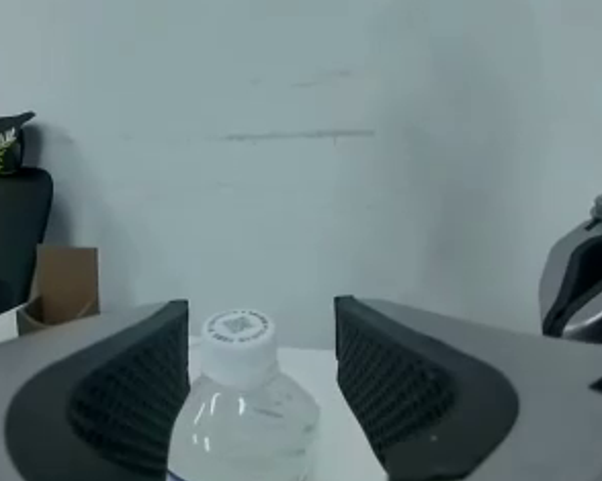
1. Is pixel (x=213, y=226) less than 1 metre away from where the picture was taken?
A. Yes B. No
A
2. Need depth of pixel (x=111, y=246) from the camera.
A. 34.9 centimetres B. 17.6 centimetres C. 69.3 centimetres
C
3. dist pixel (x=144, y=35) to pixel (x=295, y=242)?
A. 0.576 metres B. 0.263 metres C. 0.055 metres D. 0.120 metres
A
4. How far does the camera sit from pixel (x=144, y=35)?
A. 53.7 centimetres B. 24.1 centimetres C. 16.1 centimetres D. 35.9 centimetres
A
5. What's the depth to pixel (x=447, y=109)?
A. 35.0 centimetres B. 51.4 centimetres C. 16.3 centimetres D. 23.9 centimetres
B
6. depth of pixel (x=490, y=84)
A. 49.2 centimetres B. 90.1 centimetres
A
